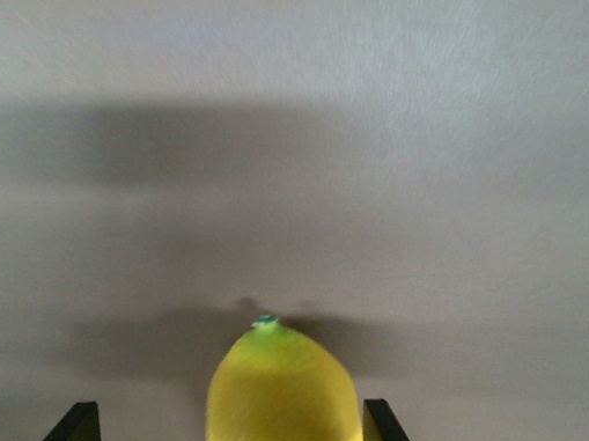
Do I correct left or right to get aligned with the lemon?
right
